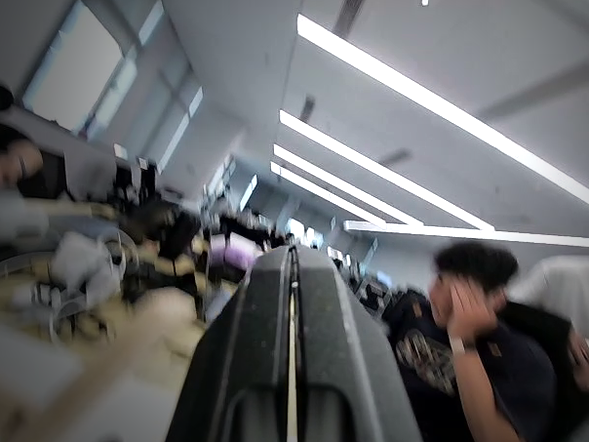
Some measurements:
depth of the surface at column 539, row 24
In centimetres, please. 164.8 cm
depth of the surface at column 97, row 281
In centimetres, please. 53.5 cm
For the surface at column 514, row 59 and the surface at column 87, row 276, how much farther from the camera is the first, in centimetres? 138.0 cm
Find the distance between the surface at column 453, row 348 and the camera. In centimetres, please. 79.7 cm
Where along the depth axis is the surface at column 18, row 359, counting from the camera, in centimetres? 34.6 cm
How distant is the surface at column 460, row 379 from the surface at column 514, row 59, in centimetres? 207.9 cm
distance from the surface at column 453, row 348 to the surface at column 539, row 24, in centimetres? 189.0 cm
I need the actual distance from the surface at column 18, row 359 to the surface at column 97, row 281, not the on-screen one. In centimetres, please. 20.0 cm
